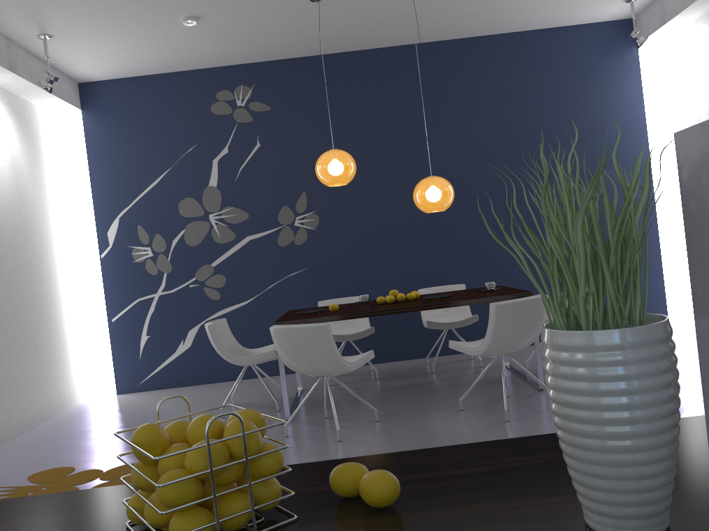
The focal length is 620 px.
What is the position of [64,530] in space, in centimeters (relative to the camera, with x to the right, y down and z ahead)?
(-44, 40, 93)

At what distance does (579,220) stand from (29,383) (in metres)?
6.11

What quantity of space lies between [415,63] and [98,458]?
506 cm

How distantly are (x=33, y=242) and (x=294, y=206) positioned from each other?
2650 mm

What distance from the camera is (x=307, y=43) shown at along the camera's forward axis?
649 cm

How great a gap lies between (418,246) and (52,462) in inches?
162

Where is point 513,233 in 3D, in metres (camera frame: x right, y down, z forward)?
(0.18, -0.04, 0.72)

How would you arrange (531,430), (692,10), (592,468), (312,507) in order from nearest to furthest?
1. (592,468)
2. (312,507)
3. (531,430)
4. (692,10)

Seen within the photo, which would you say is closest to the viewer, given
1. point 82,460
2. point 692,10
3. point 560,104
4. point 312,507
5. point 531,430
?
point 312,507

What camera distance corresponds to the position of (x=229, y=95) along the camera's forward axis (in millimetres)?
6891

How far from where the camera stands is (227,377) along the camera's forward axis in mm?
6930

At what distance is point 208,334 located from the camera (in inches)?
206

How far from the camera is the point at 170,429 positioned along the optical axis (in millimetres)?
921

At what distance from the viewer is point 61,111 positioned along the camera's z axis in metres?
6.84

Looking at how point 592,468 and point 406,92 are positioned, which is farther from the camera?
point 406,92

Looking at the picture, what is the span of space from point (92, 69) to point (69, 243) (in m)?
1.90

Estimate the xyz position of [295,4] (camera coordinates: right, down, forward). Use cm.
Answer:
(-52, -231, 549)

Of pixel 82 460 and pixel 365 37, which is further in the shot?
pixel 365 37

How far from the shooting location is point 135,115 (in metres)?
6.89

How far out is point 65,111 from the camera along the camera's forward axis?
22.5 feet

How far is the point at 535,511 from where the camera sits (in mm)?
808

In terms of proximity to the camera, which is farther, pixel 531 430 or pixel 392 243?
pixel 392 243

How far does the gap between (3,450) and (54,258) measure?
2187mm
